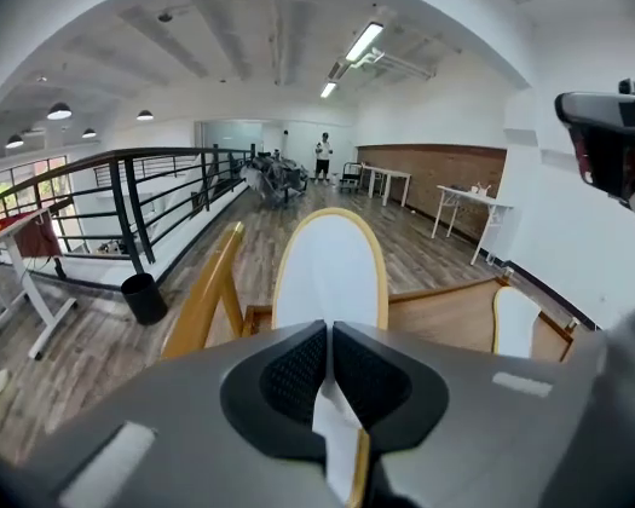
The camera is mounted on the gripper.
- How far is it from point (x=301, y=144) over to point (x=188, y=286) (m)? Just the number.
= 5.4
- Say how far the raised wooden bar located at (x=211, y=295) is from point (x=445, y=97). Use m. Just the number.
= 3.9
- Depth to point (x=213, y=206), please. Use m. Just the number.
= 2.7
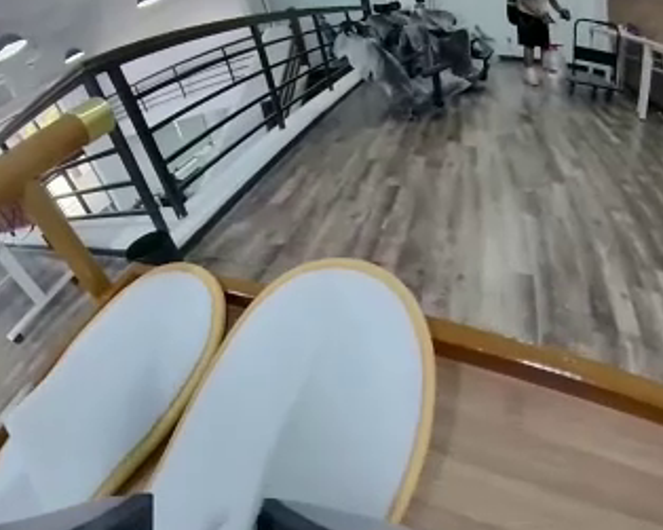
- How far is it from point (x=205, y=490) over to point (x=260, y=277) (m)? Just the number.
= 1.2
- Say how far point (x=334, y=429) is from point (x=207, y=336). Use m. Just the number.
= 0.1
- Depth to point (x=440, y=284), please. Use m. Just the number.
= 1.2
